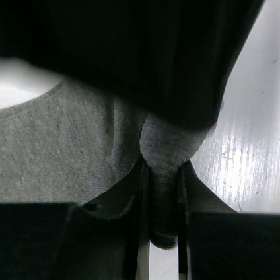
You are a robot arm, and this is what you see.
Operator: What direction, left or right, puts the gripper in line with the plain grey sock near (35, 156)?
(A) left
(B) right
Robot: (A)
